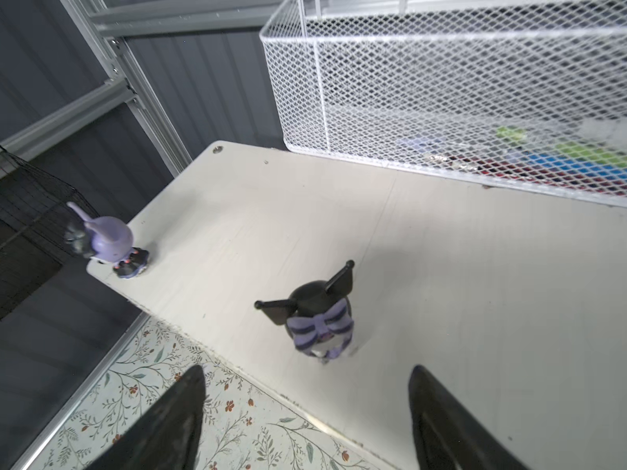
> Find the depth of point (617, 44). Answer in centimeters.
13.9 cm
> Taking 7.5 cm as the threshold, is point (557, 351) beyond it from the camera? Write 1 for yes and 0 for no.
1
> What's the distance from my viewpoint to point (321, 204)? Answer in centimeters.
23.8 cm
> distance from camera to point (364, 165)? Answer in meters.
0.260 m
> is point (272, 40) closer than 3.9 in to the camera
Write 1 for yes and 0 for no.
0
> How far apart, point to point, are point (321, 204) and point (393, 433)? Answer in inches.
6.3 in
